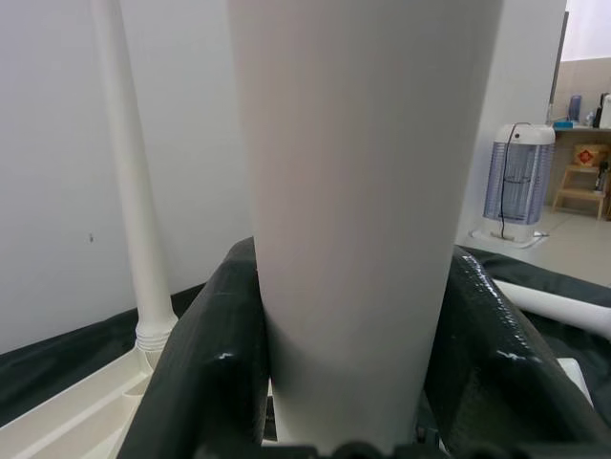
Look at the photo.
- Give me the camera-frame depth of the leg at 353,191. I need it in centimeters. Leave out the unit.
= 5
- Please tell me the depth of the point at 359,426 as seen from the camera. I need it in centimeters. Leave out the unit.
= 7
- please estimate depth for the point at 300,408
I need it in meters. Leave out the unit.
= 0.07
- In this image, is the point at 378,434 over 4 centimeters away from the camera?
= yes
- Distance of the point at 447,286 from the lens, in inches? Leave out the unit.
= 3
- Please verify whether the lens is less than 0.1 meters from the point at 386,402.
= yes
